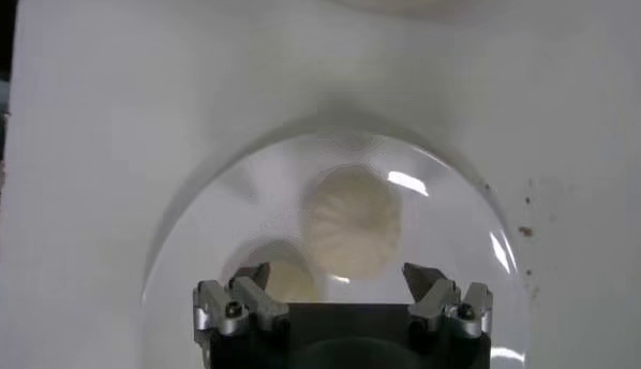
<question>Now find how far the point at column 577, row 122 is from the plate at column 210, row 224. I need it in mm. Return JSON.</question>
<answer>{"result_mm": 360}</answer>
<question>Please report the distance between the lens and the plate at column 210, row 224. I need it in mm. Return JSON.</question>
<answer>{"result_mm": 273}</answer>
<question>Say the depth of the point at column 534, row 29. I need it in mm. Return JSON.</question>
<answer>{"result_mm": 346}</answer>
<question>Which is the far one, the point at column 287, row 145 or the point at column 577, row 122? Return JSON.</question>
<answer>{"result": "point at column 577, row 122"}</answer>
